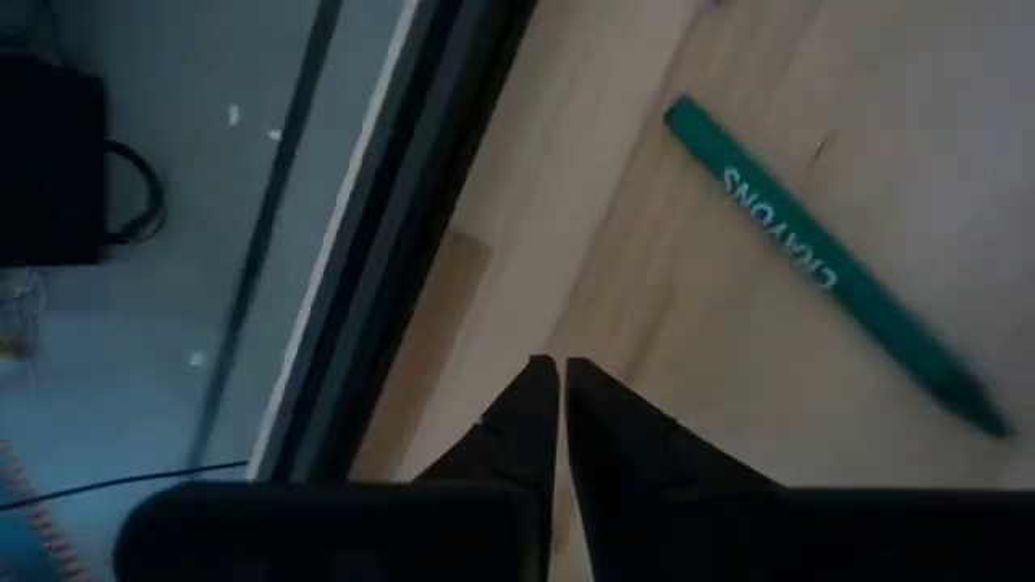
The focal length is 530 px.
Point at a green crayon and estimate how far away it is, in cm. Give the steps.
Position in the image: (833, 265)
Endpoints: (670, 107), (1003, 436)
Size in the image = √((1003 - 670)² + (436 - 107)²) = 468 px
Real size ≈ 9.1 cm
Depth = focal length × real size / size in the image = 530 × 9.1 / 468 = 10.3 cm
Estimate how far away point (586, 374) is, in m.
0.096
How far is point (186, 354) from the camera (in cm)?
158.1
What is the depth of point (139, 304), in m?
1.666
